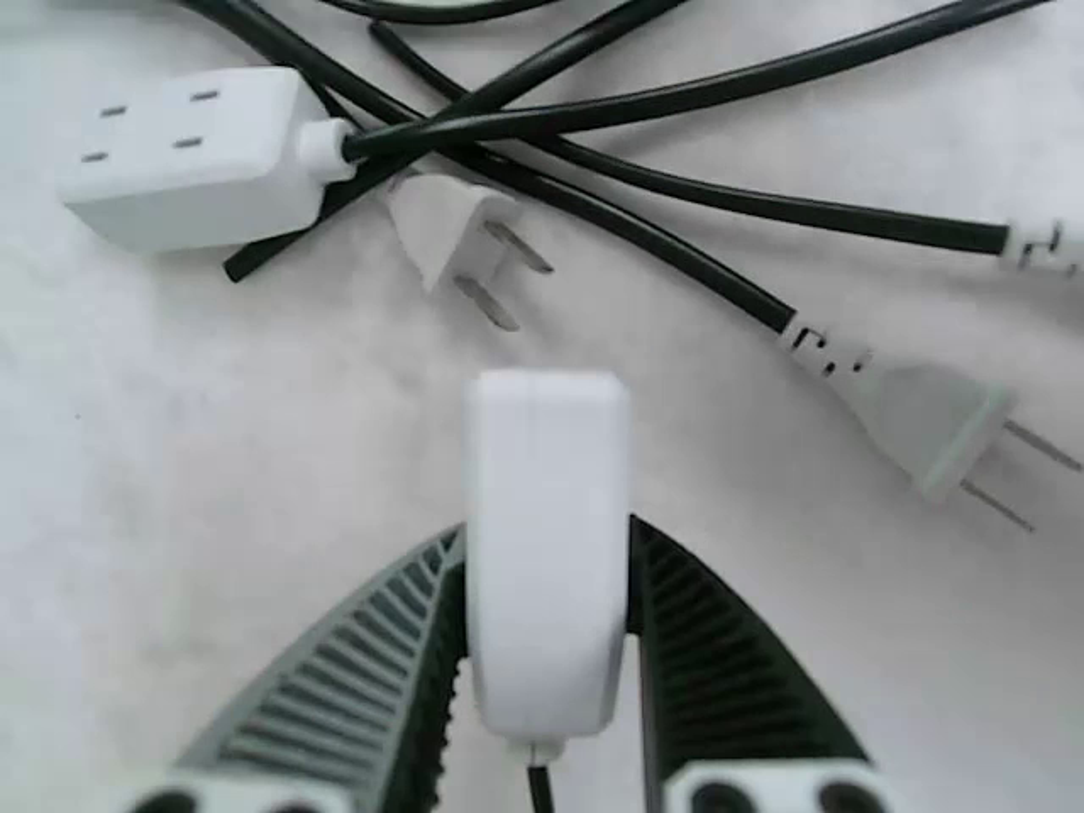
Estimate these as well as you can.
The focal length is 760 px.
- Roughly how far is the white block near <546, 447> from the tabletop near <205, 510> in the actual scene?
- ~0.113 meters
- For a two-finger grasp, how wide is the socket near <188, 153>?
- ~0.035 meters
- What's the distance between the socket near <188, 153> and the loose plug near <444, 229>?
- ~0.050 meters
